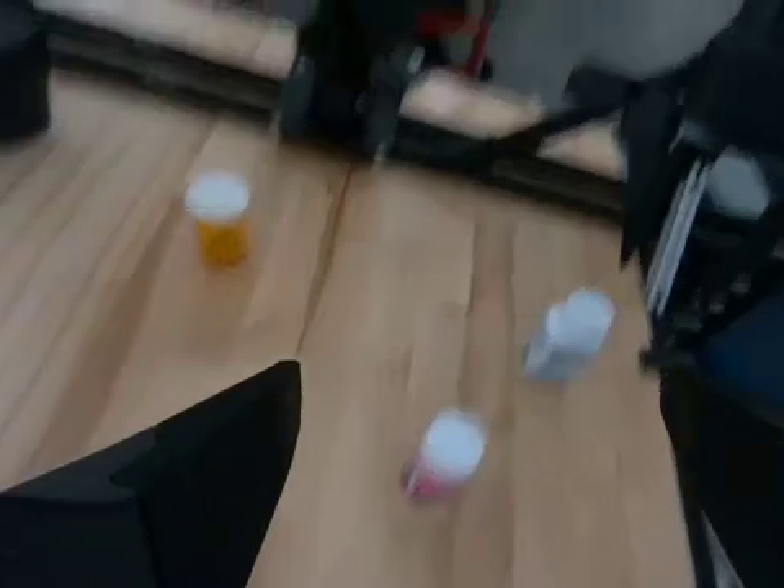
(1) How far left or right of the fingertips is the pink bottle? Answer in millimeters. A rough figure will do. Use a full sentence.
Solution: Seen from the wrist camera, the pink bottle is offset from the fingertips by 8 millimetres to the left.
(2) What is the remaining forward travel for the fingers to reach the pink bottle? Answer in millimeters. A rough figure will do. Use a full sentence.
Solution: Along where the gripper points, the separation between its tips and the pink bottle is 176 millimetres.
